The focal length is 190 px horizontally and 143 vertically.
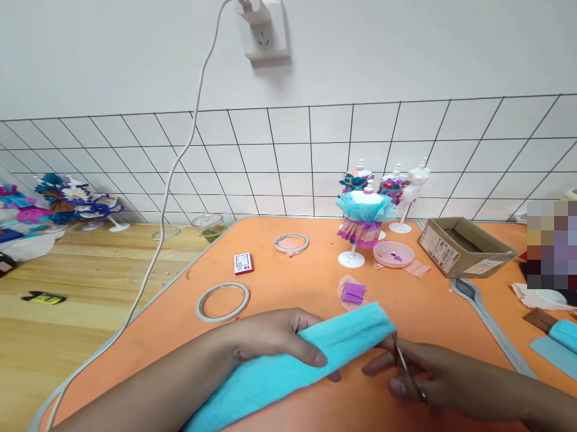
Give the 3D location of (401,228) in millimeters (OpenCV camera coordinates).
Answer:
(343, 50, 523)

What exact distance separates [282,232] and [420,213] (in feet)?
1.48

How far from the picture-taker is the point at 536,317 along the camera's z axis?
0.25 meters

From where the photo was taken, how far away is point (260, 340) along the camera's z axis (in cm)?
20.4

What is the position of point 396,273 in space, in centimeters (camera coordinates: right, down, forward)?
(23.8, 16.8, 37.7)

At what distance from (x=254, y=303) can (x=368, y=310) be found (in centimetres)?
23.3

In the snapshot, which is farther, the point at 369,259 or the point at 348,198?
the point at 369,259

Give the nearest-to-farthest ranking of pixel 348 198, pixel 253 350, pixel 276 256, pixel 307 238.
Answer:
pixel 253 350 < pixel 348 198 < pixel 276 256 < pixel 307 238

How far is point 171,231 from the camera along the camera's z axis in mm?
763

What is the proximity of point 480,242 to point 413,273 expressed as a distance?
0.528 feet

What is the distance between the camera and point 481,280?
33.4 centimetres

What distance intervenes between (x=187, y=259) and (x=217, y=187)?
1.001 ft

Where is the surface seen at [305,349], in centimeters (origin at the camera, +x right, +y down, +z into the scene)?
(1.9, 18.9, 19.4)

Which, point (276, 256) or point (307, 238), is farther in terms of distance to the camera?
point (307, 238)

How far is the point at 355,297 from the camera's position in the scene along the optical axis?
0.34 meters

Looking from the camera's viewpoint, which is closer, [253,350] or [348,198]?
[253,350]

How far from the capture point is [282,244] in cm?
51.6

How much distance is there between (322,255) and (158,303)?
1.151ft

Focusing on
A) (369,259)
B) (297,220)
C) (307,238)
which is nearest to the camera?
(369,259)

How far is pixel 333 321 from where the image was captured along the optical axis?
0.21m

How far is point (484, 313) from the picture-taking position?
0.27 meters

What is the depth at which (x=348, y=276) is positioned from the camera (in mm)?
366

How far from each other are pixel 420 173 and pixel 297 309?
0.44m
